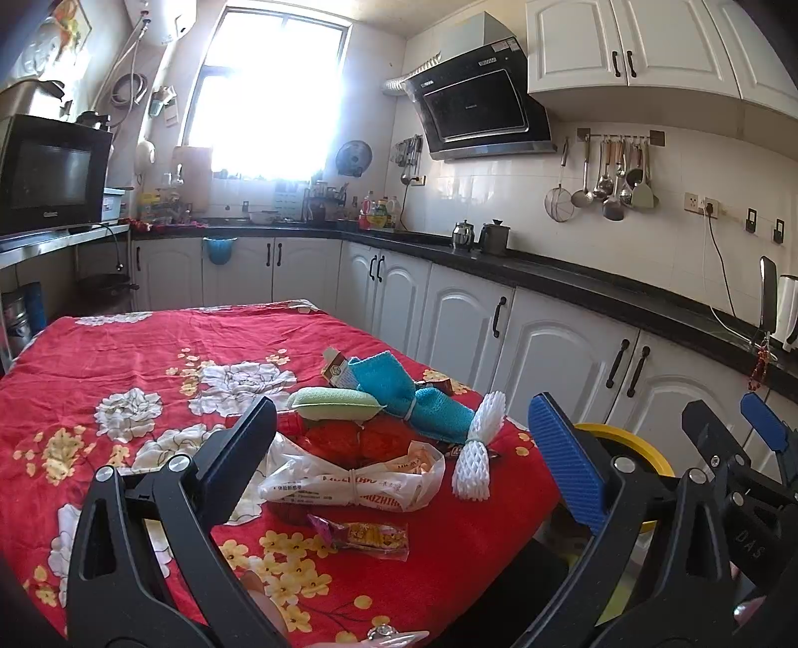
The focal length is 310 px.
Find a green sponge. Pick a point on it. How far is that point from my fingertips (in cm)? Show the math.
Where the fingertips would meet: at (398, 396), depth: about 13.1 cm
Green sponge: at (334, 401), depth: about 27.8 cm
Forward = object depth - fingertip depth = 27.8 - 13.1 = 14.7 cm
Right of the fingertips: about -6.1 cm
Down from the fingertips: about 4.5 cm
Straight-line distance = sqrt(forward^2 + right^2 + down^2) = sqrt(14.7^2 + (-6.1)^2 + 4.5^2) = 16.5 cm
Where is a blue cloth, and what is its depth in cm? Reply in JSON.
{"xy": [404, 394], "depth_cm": 33.5}
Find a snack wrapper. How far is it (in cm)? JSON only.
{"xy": [366, 536], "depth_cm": 20.1}
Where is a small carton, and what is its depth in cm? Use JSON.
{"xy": [336, 369], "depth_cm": 35.8}
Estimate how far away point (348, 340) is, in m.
0.619
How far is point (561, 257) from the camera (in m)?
1.248
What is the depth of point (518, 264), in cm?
103.5
